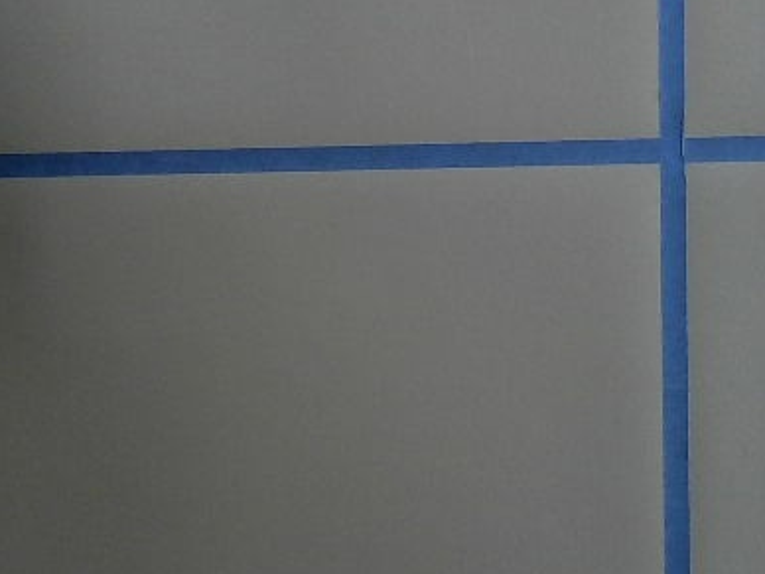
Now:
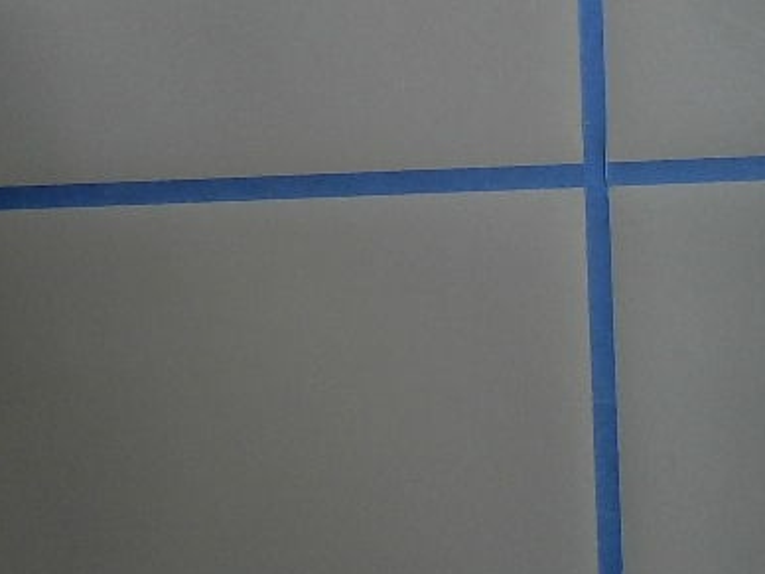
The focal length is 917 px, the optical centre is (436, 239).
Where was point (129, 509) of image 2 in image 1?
[182, 486]
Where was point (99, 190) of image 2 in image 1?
[156, 158]
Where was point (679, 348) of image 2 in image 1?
[755, 333]
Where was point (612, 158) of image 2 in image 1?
[689, 134]
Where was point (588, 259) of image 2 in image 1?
[662, 239]
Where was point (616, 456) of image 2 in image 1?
[685, 444]
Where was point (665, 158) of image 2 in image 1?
[746, 135]
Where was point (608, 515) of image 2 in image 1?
[676, 505]
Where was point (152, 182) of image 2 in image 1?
[210, 151]
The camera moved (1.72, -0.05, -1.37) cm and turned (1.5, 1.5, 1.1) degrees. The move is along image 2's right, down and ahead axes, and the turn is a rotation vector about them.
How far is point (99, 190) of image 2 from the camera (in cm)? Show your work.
In image 1: (156, 158)
Lens distortion: small
Without the rotation = (156, 158) rotated by (-1.5, -1.5, -1.1) degrees = (129, 187)
Parallax in x = 129 - 99 = 30 px
Pixels from centre = 129 - 436 = -307 px
Depth = (focal length * move right - pixels from centre * move ahead) / parallax = (917 * 1.72 - (-307) * (-1.37)) / 30 = (1577.24 - 420.59) / 30 = 1156.65 / 30 = 38.6 cm
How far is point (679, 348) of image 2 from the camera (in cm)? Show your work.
In image 1: (755, 333)
Lens distortion: small
Without the rotation = (755, 333) rotated by (-1.5, -1.5, -1.1) degrees = (731, 351)
Parallax in x = 731 - 679 = 52 px
Pixels from centre = 731 - 436 = 295 px
Depth = (focal length * move right - pixels from centre * move ahead) / parallax = (917 * 1.72 - 295 * (-1.37)) / 52 = (1577.24 - (-404.15)) / 52 = 1981.39 / 52 = 38.1 cm
